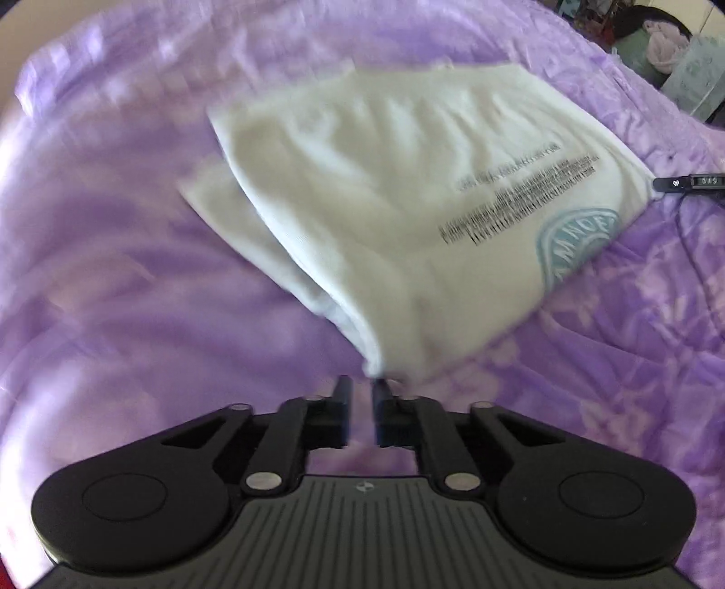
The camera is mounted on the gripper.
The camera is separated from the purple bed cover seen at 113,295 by 0.168m.
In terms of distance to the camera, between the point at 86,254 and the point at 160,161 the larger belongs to the point at 160,161.
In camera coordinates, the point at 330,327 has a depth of 0.190m.
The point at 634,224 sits 0.279m from the camera.
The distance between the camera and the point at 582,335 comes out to 0.210m.
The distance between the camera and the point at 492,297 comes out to 0.205m.
